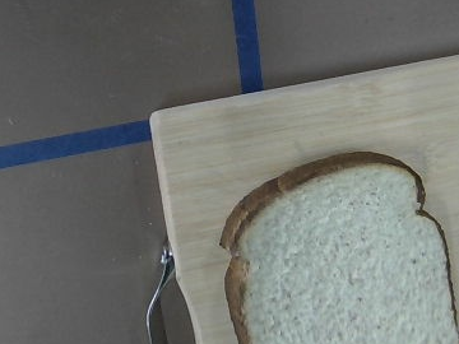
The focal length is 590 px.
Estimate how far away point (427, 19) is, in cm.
26.9
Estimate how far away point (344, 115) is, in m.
0.262
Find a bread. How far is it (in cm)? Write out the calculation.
Position in the image: (338, 279)
Edge pixels: (234, 322), (448, 261)
Size in pixels = sqrt((448 - 234)^2 + (322 - 261)^2) = 223 px
True size ≈ 10.6 cm
Distance = focal length * true size / size in pixels = 590 * 10.6 / 223 = 28.0 cm
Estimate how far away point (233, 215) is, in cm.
26.4
